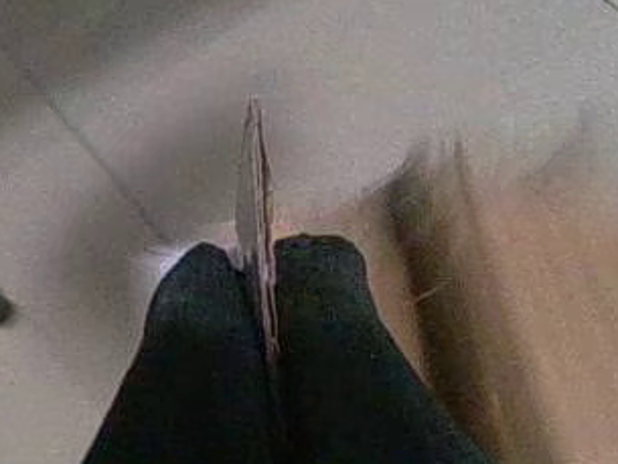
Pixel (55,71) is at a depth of 90cm.
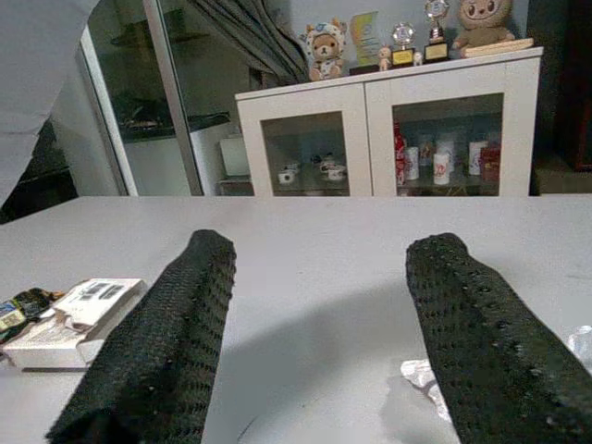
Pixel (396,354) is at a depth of 27cm.
